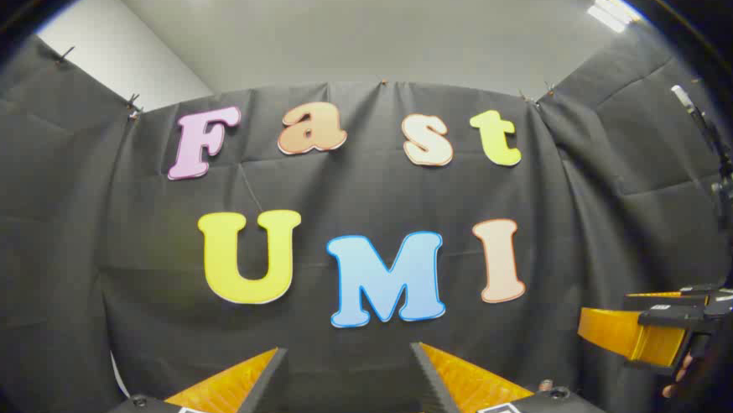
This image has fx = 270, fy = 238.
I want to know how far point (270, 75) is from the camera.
The distance from the camera to point (270, 75) comes out to 76.9 inches.

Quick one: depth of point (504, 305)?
Along the camera's viewing axis, point (504, 305) is 23.4 inches out.

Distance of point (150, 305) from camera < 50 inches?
yes

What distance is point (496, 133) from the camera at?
The depth of point (496, 133) is 27.9 inches.

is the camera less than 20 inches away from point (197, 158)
no

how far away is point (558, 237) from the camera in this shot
The z-distance from the camera to point (558, 237) is 24.3 inches.

